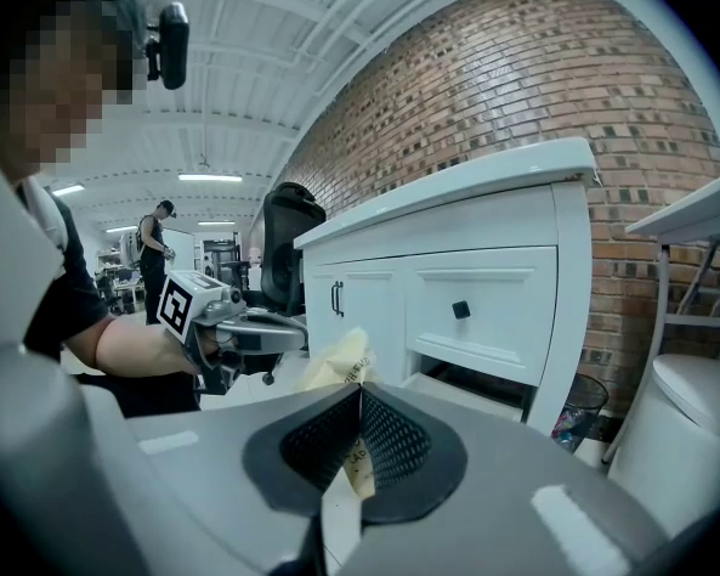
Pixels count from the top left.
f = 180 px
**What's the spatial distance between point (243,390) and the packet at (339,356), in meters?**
1.120 meters

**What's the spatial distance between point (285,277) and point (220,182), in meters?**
4.150 meters

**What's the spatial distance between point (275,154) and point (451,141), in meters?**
3.309 meters

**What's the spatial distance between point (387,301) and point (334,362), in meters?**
0.358 meters

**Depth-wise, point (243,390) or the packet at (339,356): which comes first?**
the packet at (339,356)

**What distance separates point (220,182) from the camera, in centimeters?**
320.9 centimeters

